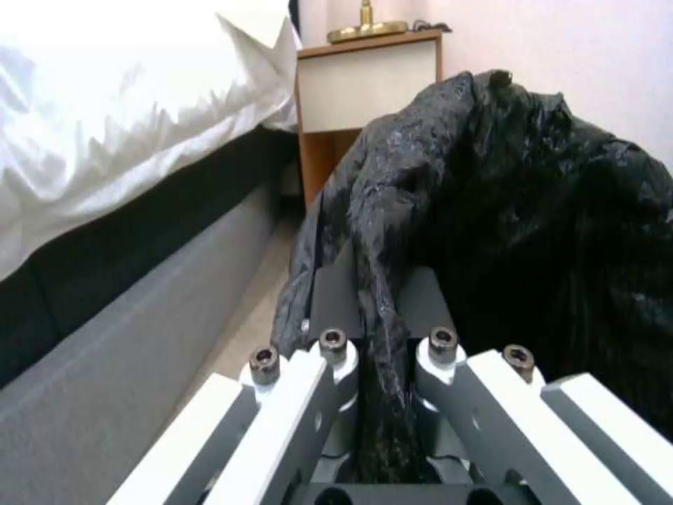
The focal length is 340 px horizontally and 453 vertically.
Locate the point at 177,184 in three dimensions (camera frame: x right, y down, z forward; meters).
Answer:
(-0.292, -0.097, 0.621)

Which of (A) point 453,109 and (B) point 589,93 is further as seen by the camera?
(B) point 589,93

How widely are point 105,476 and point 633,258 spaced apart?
61.1cm

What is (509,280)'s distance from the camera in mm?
192

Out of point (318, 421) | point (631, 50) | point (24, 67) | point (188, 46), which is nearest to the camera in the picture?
point (318, 421)

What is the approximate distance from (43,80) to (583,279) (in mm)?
517

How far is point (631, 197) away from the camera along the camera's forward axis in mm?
173

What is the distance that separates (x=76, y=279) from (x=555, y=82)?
4.146 ft

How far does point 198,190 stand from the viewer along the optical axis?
0.682 m

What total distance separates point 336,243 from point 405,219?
42 mm

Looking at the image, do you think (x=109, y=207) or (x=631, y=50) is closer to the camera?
(x=109, y=207)

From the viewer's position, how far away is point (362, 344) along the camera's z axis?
0.100 metres

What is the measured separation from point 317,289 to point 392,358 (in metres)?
0.034

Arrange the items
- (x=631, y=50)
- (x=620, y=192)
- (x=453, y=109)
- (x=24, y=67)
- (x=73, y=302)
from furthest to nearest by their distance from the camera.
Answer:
(x=631, y=50) > (x=73, y=302) > (x=24, y=67) > (x=620, y=192) > (x=453, y=109)

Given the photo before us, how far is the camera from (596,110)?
3.443 feet

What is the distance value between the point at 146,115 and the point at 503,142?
503 mm

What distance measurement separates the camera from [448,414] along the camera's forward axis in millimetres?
89

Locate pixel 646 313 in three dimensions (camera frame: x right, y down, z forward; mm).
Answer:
(162, 23, 177)

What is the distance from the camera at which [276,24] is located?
67.3cm

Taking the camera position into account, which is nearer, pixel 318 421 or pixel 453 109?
pixel 318 421

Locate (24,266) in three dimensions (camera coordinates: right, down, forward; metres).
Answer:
(-0.360, 0.010, 0.390)

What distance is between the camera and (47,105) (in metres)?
0.373

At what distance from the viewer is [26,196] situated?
1.169 feet
